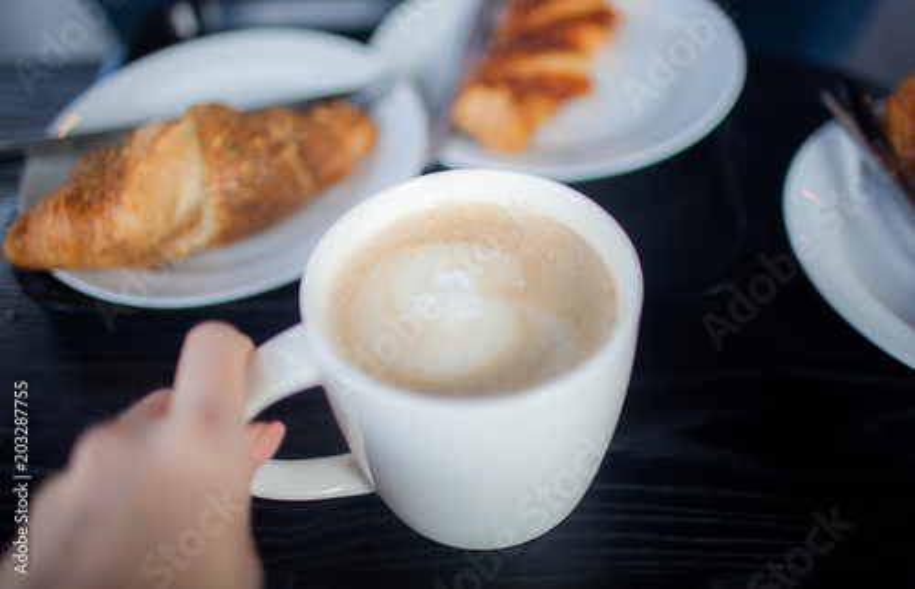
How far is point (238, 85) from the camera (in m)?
0.562
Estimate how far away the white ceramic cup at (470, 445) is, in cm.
36.8
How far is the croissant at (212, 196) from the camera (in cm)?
51.9
